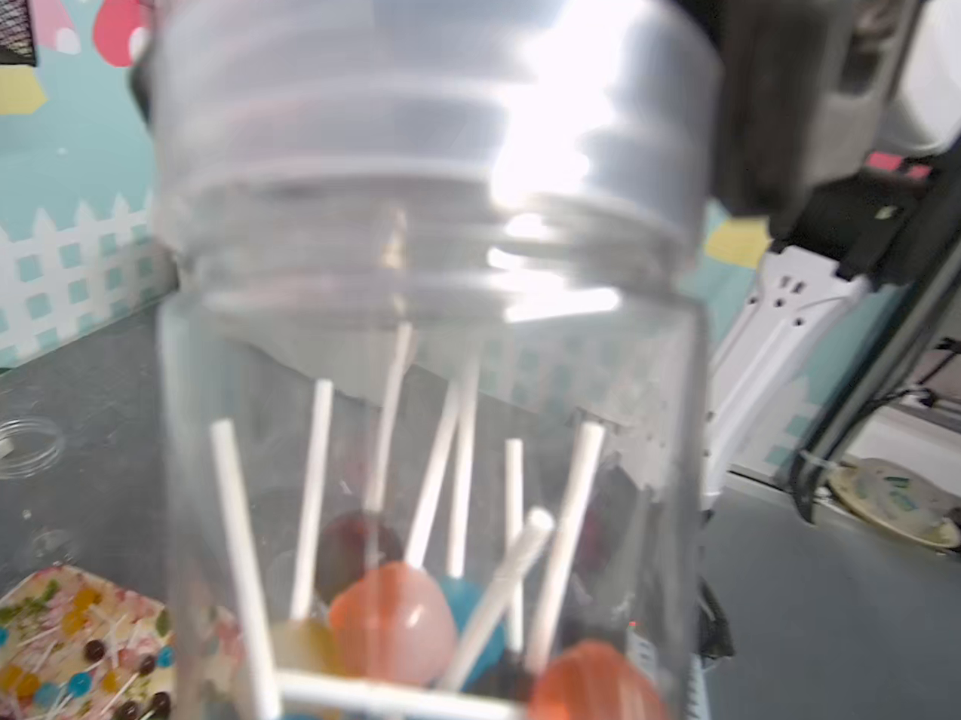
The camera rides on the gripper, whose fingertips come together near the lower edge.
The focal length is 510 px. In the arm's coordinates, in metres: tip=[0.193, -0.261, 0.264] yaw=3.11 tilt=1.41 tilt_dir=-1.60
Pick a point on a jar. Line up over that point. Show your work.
Jar: pixel (431, 440)
Spot straight below the gripper: (425, 679)
Offset right in the picture ≈ 0.001 m
Offset up in the picture ≈ -0.001 m
Picture right, in the arm's axes = (cos(yaw), sin(yaw)) = (cos(3.11), sin(3.11)) = (-1.000, 0.032)
Picture up, in the arm's axes = (-sin(yaw), cos(yaw)) = (-0.032, -1.000)
Move = offset right × picture right + offset up × picture up = 0.001 × (-1.000, 0.032) + (-0.001) × (-0.032, -1.000) = (-0.001, 0.001) m
New position = tip + move = (0.193, -0.261) + (-0.001, 0.001) = (0.192, -0.260) m
Length of the move = √((-0.001)² + 0.001²) = 0.001 m
Lined up before moving (within 0.02 m)? 0.001 < 0.02, so yes
